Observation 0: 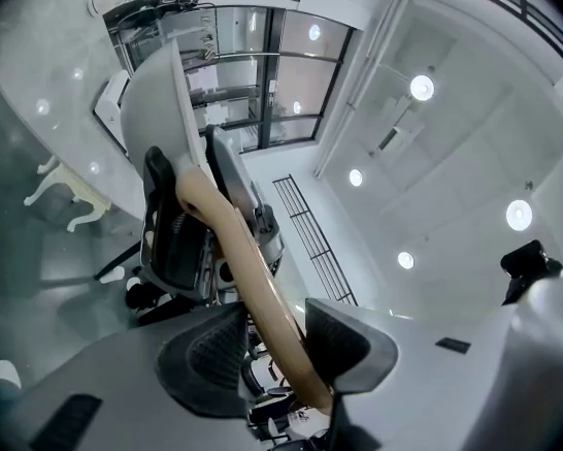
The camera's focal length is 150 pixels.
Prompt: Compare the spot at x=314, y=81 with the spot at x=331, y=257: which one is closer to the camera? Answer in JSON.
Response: {"estimate": "spot at x=314, y=81"}

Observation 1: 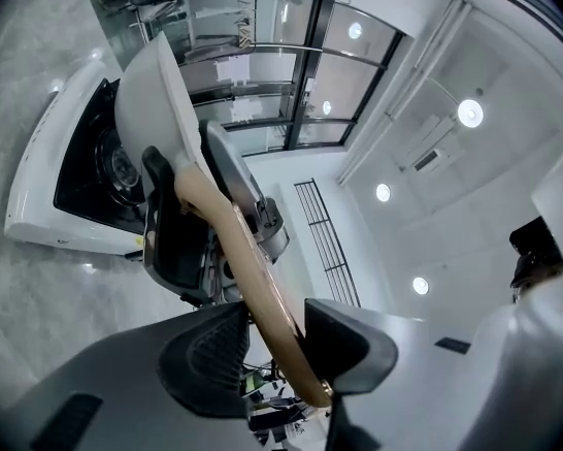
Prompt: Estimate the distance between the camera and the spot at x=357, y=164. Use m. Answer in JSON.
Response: {"estimate_m": 3.84}

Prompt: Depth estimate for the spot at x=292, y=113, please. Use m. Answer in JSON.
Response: {"estimate_m": 2.62}

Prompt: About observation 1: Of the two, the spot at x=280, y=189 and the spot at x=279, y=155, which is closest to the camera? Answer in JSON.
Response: {"estimate": "spot at x=279, y=155"}

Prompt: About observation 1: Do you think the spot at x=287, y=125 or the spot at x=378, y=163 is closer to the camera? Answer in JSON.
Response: {"estimate": "spot at x=287, y=125"}

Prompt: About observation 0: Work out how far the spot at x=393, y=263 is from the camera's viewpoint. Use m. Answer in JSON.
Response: {"estimate_m": 3.90}

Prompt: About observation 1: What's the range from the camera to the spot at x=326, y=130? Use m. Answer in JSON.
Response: {"estimate_m": 3.38}

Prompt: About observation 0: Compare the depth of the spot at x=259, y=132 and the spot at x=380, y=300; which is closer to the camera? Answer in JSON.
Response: {"estimate": "spot at x=259, y=132"}

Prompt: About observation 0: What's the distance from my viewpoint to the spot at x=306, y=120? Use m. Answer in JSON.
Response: {"estimate_m": 3.65}

